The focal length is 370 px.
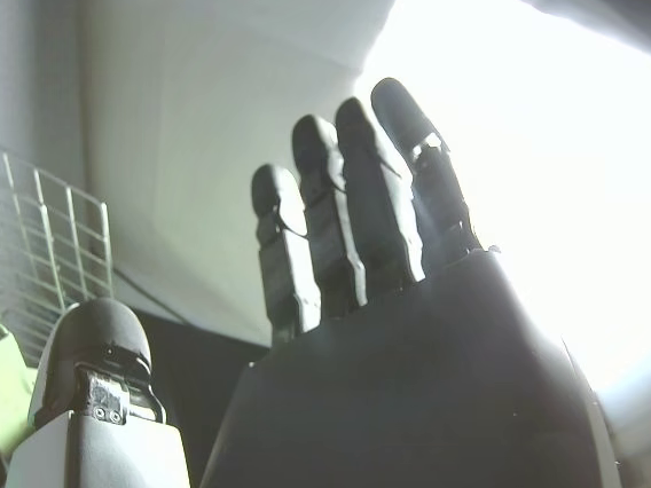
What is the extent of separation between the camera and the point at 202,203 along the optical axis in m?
0.460

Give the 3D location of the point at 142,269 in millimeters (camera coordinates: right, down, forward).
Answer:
(-259, 37, 534)

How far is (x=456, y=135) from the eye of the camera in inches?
15.11

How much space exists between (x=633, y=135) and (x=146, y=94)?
504 mm

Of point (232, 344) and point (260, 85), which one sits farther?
point (232, 344)

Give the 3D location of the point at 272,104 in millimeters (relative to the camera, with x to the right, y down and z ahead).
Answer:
(-55, -144, 384)

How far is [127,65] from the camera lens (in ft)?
1.233

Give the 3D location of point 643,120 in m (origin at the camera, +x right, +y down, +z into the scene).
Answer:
(0.319, -0.124, 0.360)

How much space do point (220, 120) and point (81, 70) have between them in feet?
0.479

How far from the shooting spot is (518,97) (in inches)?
14.15

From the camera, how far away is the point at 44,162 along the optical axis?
1.252ft

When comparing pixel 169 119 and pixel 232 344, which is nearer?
pixel 169 119

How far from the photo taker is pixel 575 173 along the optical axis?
15.64 inches

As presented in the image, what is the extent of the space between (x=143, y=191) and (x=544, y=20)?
18.12 inches

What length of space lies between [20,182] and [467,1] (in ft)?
1.451

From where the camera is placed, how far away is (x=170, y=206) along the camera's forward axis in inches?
18.40

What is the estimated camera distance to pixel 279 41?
1.152 feet

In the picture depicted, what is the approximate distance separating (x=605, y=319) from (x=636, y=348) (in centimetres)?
9.9

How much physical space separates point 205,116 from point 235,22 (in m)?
0.098

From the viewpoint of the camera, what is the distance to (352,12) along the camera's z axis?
0.333 metres

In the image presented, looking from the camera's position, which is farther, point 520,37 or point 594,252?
point 594,252
